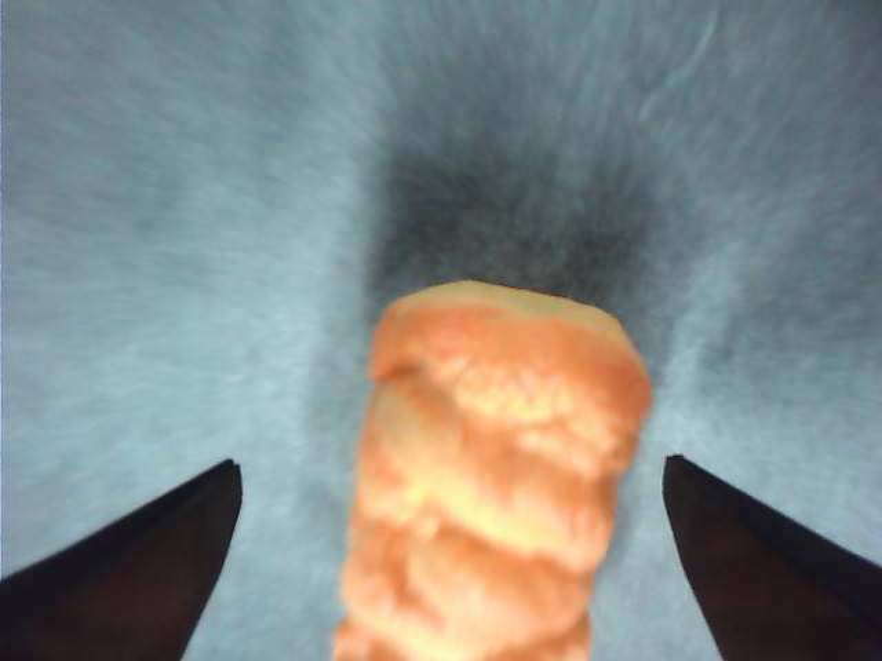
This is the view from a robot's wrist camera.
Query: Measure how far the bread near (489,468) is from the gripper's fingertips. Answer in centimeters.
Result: Something like 2.0 cm.
